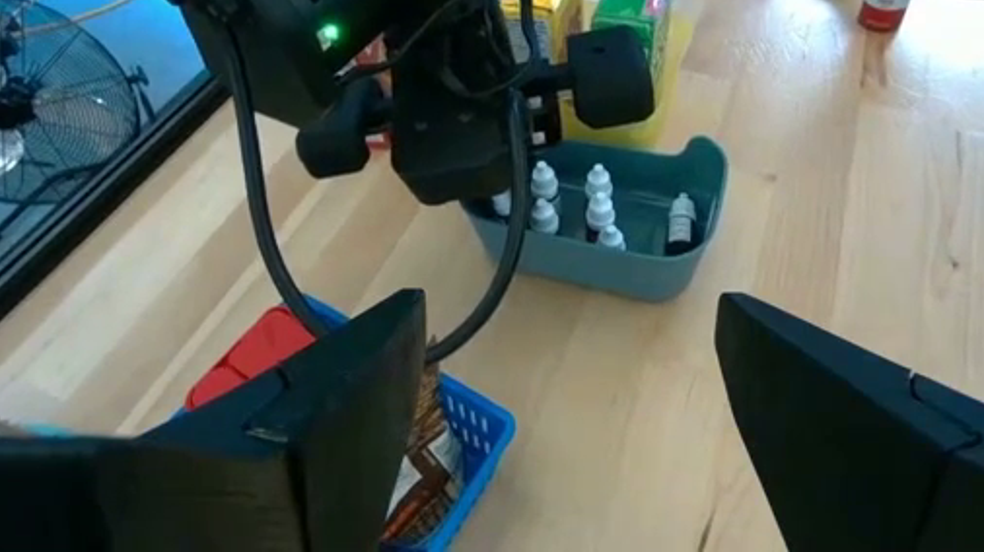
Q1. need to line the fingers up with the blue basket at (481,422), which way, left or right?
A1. I'm going with left.

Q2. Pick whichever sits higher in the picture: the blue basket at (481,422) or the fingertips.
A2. In the picture, the fingertips appear higher than the blue basket at (481,422).

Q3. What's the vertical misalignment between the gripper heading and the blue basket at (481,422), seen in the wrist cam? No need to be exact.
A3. Jog 6 inches down.

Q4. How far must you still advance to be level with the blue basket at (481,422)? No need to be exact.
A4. Approximately 6 inches.

